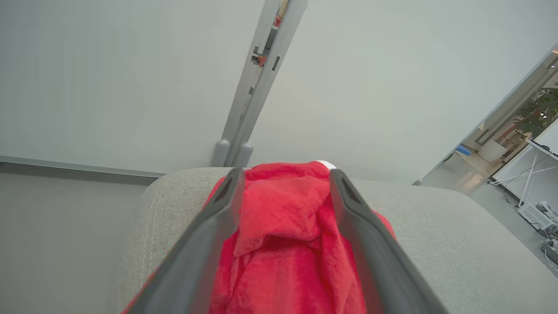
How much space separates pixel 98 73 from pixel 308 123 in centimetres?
52.7

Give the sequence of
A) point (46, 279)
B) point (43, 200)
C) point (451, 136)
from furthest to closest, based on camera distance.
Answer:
1. point (451, 136)
2. point (43, 200)
3. point (46, 279)

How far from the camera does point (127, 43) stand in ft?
1.367

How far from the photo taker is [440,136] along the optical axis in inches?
33.59

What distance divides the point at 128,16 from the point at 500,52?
3.395ft

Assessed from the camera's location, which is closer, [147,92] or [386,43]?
[147,92]

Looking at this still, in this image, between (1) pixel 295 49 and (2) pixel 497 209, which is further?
(2) pixel 497 209

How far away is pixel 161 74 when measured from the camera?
0.470m

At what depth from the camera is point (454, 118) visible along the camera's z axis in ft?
2.637

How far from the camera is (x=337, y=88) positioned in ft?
1.983

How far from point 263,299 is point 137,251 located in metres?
0.193

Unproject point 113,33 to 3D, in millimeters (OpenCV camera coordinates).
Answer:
(-321, -243, 400)

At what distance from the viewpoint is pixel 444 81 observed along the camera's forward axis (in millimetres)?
676

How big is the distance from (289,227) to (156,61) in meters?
0.482

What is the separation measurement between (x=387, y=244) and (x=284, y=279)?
0.099 m

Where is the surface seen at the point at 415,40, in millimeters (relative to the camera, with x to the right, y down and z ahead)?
(365, -315, 559)

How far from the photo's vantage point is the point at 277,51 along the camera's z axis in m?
0.507

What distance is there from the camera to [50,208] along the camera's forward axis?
0.504 m

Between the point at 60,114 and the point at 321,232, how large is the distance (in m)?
0.625

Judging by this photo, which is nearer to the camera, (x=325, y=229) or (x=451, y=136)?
(x=325, y=229)

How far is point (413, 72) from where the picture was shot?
0.627 metres

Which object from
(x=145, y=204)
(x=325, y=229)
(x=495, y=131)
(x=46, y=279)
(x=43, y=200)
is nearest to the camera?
(x=325, y=229)

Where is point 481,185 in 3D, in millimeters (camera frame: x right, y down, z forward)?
(2688, 364, 2750)
